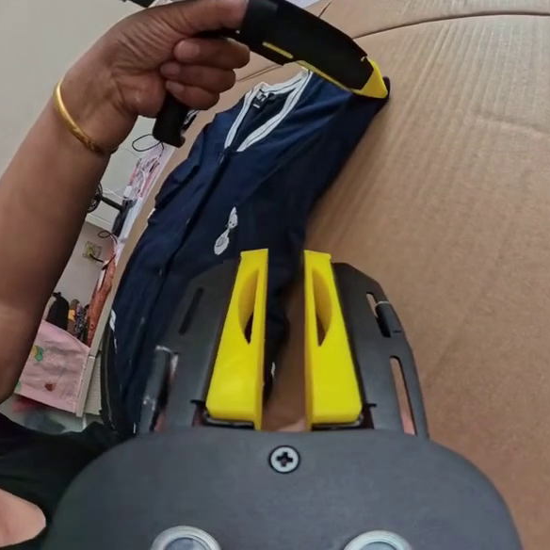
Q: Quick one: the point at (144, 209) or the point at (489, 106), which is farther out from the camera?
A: The point at (144, 209)
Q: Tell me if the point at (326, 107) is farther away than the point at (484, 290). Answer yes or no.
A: Yes
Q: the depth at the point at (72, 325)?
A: Approx. 193.5 centimetres
